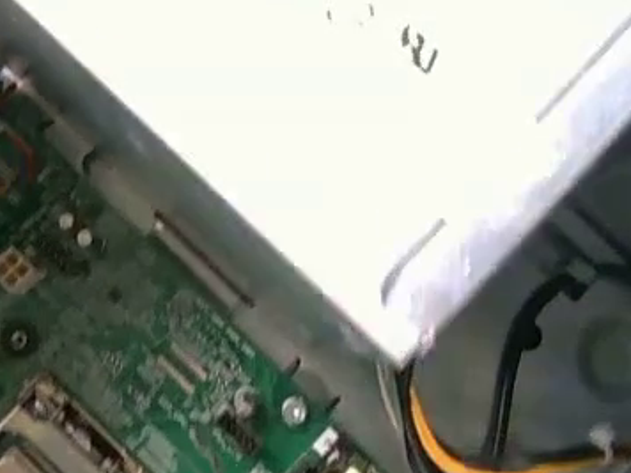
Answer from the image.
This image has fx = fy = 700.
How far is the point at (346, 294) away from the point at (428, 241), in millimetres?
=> Somewhere around 11mm.
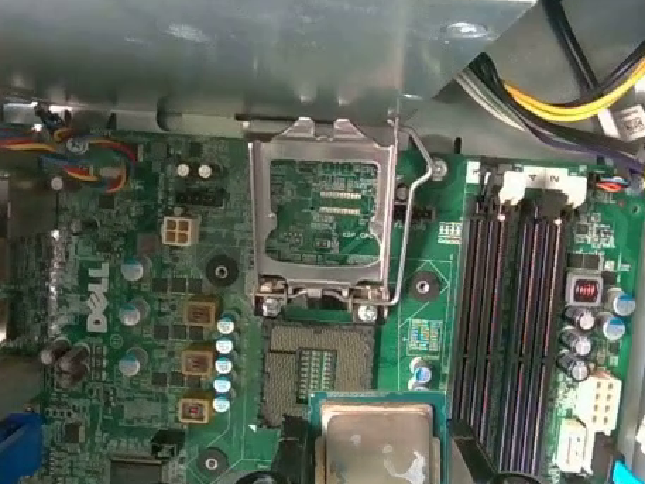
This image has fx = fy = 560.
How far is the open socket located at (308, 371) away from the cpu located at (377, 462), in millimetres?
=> Somewhere around 61mm.
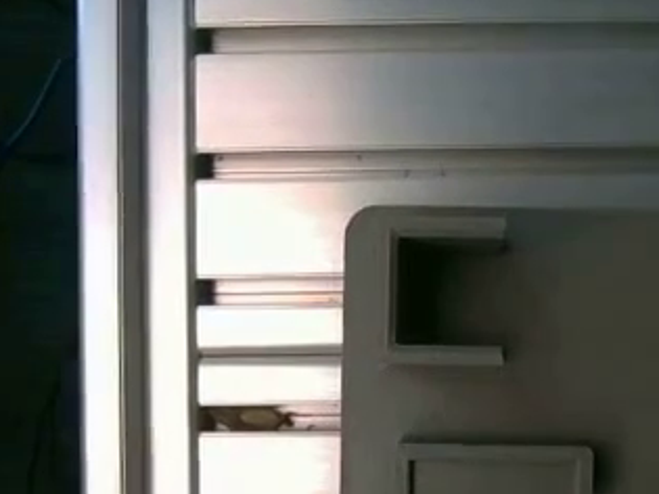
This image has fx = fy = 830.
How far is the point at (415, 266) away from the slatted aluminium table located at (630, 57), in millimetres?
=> Somewhere around 95mm.
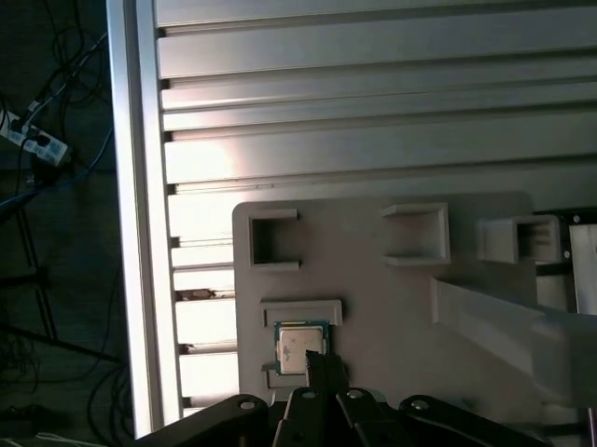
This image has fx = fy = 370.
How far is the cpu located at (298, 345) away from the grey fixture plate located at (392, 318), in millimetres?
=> Somewhere around 70mm.
